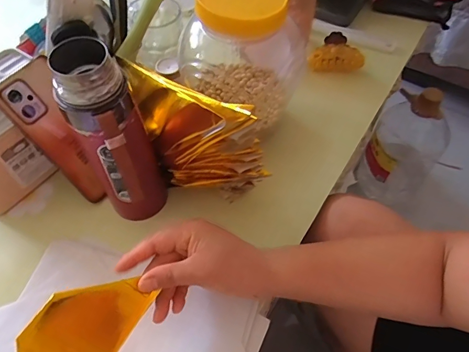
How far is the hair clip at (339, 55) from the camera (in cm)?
60.5
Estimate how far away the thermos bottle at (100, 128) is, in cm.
38.3
